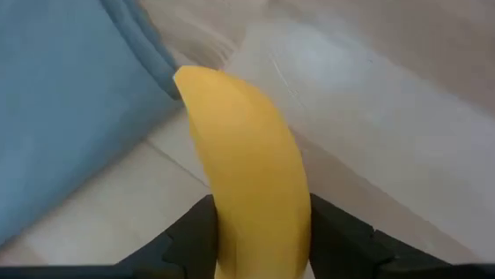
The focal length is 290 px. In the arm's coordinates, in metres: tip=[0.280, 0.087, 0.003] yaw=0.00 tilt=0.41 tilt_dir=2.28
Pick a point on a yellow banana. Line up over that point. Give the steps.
Yellow banana: at (253, 214)
Spot straight below the gripper: (260, 204)
Gap right in the picture ≈ 0.002 m
Gap up in the picture ≈ 0.002 m
Picture right, in the arm's axes = (cos(yaw), sin(yaw)) = (cos(0.00), sin(0.00)) = (1.000, 0.000)
Picture up, in the arm's axes = (-sin(yaw), cos(yaw)) = (0.000, 1.000)
Move = gap right * picture right + gap up * picture up = 0.002 * (1.000, 0.000) + 0.002 * (0.000, 1.000) = (0.002, 0.002) m
Target = tip + move = (0.280, 0.087) + (0.002, 0.002) = (0.282, 0.089) m
Length of the move = sqrt(0.002^2 + 0.002^2) = 0.003 m
Lined up already (within 0.02 m)? 0.003 < 0.02, so yes
